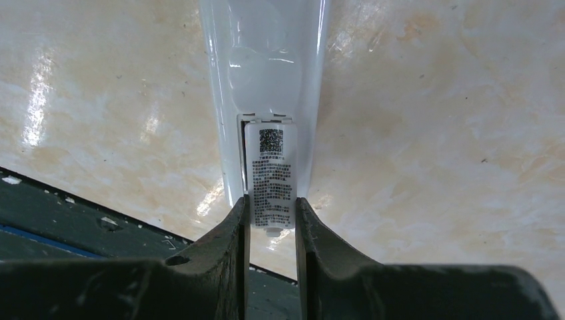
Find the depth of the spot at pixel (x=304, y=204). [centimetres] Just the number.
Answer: 12.8
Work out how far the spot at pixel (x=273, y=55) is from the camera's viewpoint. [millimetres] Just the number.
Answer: 108
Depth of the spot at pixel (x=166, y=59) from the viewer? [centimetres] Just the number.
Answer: 13.3
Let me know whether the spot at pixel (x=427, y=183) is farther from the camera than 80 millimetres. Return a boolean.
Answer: true
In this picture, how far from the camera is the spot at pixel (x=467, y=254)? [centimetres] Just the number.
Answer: 23.7
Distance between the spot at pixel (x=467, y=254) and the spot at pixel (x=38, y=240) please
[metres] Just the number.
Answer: 0.347
